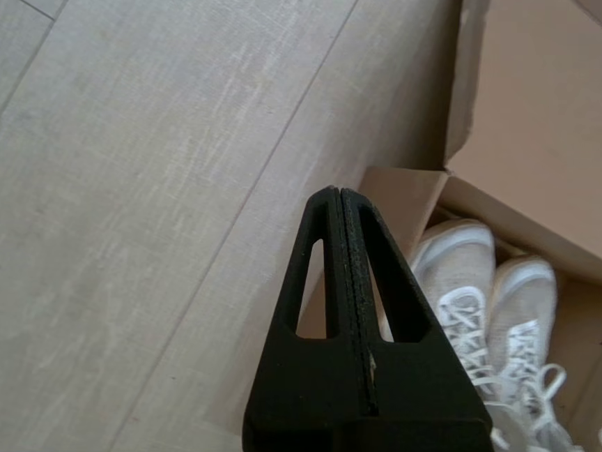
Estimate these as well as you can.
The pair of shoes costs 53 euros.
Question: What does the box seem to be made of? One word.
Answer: Cardboard

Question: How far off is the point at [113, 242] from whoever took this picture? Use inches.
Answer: ~14.7in

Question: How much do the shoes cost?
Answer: 53 euros

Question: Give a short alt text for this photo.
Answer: Black gripper above sneakers in an open box

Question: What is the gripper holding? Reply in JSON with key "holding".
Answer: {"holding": null}

